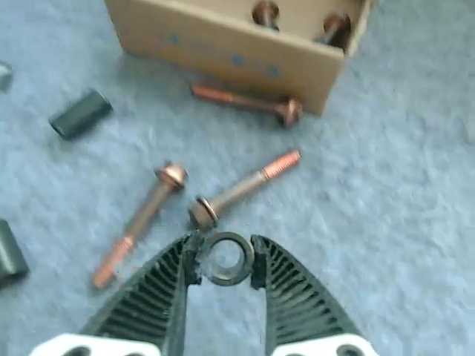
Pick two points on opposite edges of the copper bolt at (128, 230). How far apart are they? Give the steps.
Actual span ≈ 7.1 cm
Edge pixels: (93, 276), (179, 166)
Apparent span = √((179 − 93)² + (276 − 166)²) = 140 px
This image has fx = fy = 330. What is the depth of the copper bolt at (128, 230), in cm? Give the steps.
Distance from the camera = focal length × actual span / apparent span = 330 × 7.1 / 140 = 16.7 cm
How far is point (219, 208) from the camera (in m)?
0.18
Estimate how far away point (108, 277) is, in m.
0.17
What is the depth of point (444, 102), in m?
0.23
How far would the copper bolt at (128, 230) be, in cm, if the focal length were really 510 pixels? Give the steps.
Distance from the camera = focal length × actual span / apparent span = 510 × 7.1 / 140 = 25.9 cm
